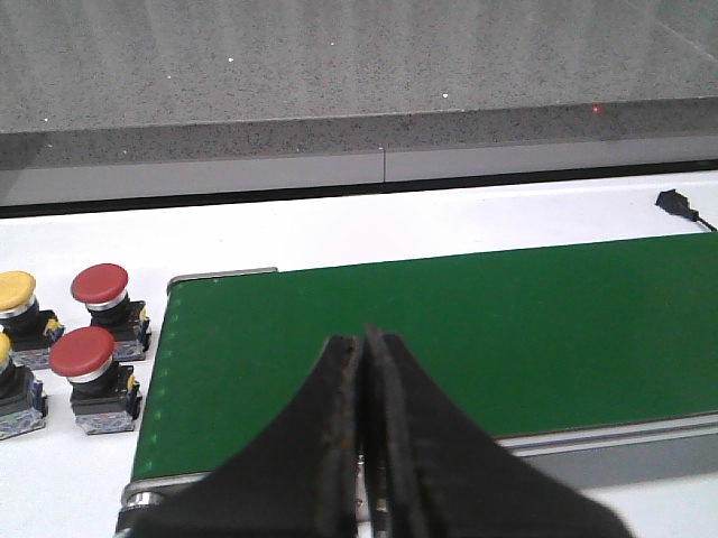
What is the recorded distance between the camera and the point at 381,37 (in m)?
0.689

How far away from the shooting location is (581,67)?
1.985ft

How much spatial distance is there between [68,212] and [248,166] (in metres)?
0.196

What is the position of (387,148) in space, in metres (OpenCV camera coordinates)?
(0.028, -0.098, 0.564)

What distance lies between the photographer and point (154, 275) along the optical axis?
503 mm

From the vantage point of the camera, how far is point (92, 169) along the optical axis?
1.810ft

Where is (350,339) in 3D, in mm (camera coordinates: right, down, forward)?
(-2, 20, 116)

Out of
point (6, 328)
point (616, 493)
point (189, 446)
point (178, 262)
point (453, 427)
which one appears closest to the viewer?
point (453, 427)

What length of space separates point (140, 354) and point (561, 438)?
30.5 cm

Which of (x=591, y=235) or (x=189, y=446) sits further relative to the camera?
(x=591, y=235)

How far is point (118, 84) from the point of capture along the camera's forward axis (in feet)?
1.940

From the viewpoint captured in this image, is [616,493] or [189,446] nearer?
[189,446]

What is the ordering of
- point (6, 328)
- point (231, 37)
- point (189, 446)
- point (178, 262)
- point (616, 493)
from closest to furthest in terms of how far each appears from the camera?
point (189, 446)
point (616, 493)
point (6, 328)
point (178, 262)
point (231, 37)

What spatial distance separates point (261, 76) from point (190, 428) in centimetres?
41.2

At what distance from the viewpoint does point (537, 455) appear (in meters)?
0.311

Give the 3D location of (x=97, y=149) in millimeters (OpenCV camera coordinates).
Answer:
(-254, -91, 534)

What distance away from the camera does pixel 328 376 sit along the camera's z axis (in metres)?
0.097

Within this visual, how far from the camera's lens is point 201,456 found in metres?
0.293

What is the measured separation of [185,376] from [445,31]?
1.800ft

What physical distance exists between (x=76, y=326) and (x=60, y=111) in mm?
225

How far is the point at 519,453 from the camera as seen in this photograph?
1.008ft

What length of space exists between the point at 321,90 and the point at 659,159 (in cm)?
37.8

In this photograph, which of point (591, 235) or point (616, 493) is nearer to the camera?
point (616, 493)
